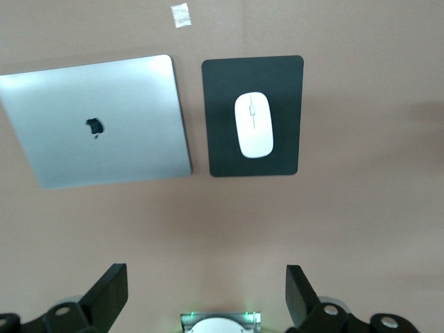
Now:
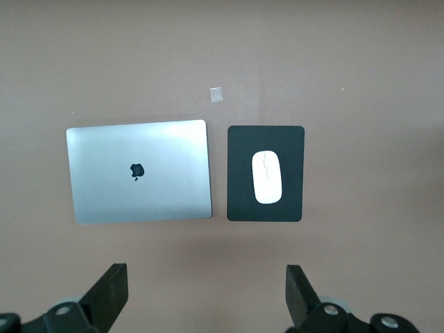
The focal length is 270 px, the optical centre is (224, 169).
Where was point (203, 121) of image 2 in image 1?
[168, 57]
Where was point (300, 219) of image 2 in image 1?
[295, 172]
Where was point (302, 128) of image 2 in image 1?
[301, 58]
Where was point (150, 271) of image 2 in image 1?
[132, 231]
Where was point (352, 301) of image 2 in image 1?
[349, 251]
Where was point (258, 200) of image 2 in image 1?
[245, 155]
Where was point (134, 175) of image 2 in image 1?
[93, 131]
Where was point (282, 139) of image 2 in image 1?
[273, 76]
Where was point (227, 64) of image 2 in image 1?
out of view
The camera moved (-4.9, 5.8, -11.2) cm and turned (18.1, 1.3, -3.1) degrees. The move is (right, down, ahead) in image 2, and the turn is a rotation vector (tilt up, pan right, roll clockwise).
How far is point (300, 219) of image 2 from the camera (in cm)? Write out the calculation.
Same point in image 1: (295, 172)
Lens distortion: small
Without the rotation = (295, 172) rotated by (-18.1, -1.3, 3.1) degrees = (290, 264)
Parallax in y = 264 − 219 = 45 px
Pixels from centre = 264 − 169 = 95 px
Depth = (focal length × move down − pixels from centre × move ahead) ÷ parallax = (270 × 5.8 − 95 × (-11.2)) ÷ 45 = (1566 − (-1064)) ÷ 45 = 2630 ÷ 45 = 58.4 cm
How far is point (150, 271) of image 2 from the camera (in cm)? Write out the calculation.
Same point in image 1: (132, 231)
Lens distortion: small
Without the rotation = (132, 231) rotated by (-18.1, -1.3, 3.1) degrees = (106, 326)
Parallax in y = 326 − 271 = 55 px
Pixels from centre = 326 − 169 = 157 px
Depth = (focal length × move down − pixels from centre × move ahead) ÷ parallax = (270 × 5.8 − 157 × (-11.2)) ÷ 55 = (1566 − (-1758.4)) ÷ 55 = 3324.4 ÷ 55 = 60.4 cm
